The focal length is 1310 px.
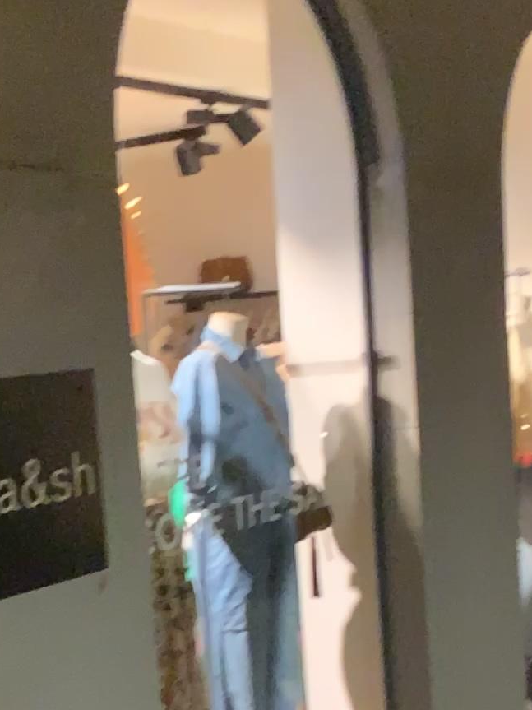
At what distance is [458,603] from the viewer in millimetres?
3942

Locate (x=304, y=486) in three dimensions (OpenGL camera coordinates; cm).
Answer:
(11, -38, -375)

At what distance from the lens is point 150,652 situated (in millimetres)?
2843

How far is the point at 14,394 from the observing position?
7.87ft

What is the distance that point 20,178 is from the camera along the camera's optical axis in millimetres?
2447

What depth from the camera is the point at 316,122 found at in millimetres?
3818

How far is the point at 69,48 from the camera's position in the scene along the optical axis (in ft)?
8.50

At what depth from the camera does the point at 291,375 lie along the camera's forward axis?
3.91 m

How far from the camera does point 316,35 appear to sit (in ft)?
12.2

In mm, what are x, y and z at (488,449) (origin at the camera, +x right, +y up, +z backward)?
(684, -293, -4076)

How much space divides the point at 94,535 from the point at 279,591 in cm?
106

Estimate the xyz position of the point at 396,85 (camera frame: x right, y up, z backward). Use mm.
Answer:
(359, 743, -3757)

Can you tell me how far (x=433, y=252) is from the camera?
3.92m
